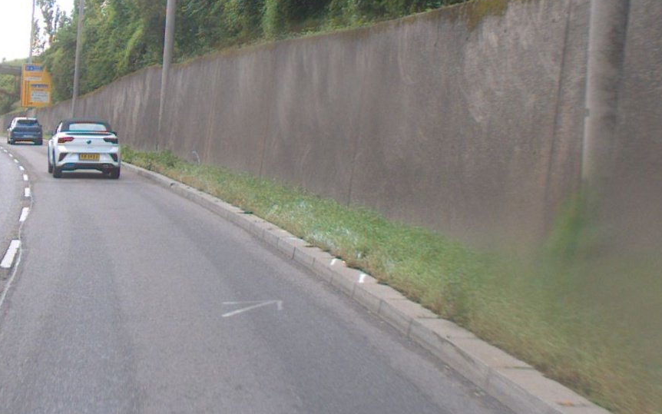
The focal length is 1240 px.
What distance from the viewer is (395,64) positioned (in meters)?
17.0

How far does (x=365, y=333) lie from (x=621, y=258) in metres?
1.97

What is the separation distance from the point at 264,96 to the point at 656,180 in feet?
59.6

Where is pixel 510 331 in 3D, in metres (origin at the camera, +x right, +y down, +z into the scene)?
(1.13, 0.75, 8.14)

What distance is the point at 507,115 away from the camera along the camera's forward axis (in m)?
12.3

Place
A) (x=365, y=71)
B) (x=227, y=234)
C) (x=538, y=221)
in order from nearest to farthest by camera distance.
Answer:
(x=538, y=221), (x=227, y=234), (x=365, y=71)

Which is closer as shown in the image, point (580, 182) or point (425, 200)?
point (580, 182)

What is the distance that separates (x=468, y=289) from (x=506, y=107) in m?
3.83

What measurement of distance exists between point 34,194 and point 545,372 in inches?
743

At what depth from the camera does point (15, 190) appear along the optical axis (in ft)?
83.8

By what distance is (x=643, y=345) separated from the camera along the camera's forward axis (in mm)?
6922

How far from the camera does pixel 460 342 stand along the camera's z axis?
8277mm

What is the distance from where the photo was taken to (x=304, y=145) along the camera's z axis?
22.2 metres

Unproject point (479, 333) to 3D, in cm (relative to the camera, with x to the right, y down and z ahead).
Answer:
(99, 81, 858)

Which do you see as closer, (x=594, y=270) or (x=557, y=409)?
(x=557, y=409)

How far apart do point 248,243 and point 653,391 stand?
9882mm

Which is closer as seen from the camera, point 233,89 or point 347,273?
point 347,273

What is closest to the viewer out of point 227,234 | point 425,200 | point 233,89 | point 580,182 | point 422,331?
point 422,331

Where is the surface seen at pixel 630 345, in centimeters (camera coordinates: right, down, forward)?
(162, 71, 703)

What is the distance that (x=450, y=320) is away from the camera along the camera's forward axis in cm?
904

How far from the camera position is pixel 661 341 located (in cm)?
700

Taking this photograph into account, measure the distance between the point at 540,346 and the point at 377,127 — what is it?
32.9 feet

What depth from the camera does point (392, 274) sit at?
451 inches
